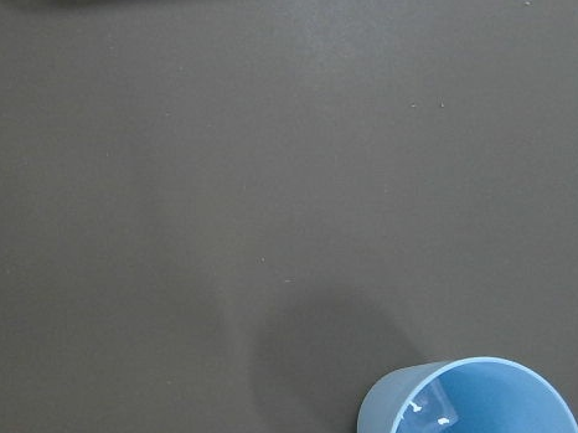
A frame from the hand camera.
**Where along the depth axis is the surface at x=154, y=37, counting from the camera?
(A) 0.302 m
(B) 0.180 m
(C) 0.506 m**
(A)

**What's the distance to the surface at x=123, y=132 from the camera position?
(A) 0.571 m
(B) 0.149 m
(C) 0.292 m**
(C)

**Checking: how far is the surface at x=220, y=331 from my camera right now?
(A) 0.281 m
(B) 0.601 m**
(A)

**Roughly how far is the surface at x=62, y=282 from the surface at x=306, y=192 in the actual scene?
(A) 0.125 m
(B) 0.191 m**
(A)

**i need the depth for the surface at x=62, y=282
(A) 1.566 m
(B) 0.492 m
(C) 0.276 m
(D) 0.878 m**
(C)

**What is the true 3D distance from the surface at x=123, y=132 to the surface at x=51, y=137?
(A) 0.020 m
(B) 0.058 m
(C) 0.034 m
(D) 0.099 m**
(C)

